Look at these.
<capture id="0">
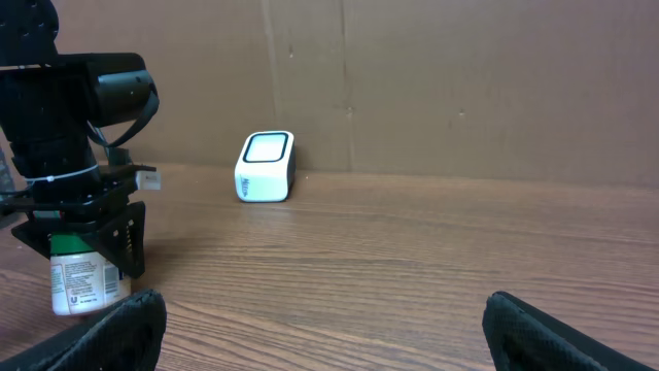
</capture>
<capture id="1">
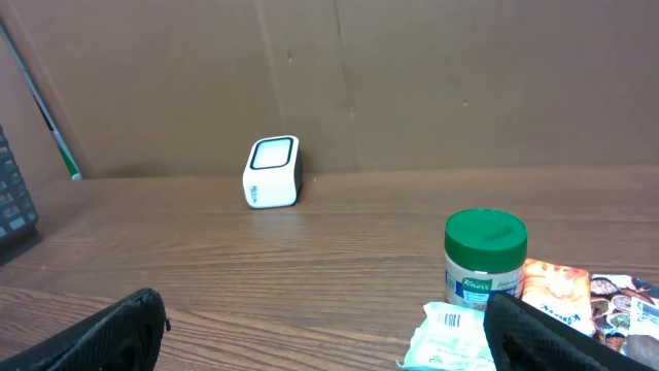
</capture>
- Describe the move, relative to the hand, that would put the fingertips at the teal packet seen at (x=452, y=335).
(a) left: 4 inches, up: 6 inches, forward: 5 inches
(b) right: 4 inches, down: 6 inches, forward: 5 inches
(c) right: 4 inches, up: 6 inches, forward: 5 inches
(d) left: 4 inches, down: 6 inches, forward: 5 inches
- b
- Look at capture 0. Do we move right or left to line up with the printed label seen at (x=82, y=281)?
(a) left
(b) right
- a
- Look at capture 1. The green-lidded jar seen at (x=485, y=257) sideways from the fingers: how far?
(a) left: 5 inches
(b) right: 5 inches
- b
